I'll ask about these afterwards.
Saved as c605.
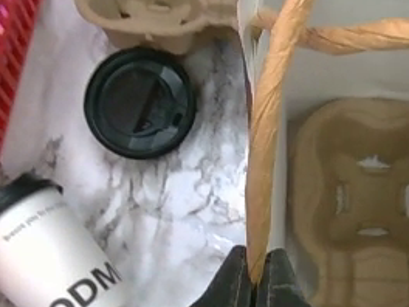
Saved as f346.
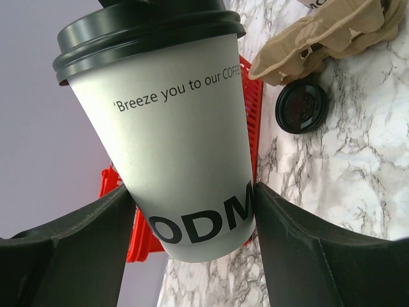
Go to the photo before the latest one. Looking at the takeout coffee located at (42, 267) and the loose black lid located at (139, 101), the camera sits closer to the takeout coffee.
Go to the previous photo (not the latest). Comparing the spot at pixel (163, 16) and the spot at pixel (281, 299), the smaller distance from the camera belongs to the spot at pixel (281, 299).
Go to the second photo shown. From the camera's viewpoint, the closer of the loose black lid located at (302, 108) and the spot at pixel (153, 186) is the spot at pixel (153, 186).
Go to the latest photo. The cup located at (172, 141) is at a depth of 10.1 centimetres.
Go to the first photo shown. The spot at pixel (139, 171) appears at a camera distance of 53.6 centimetres.
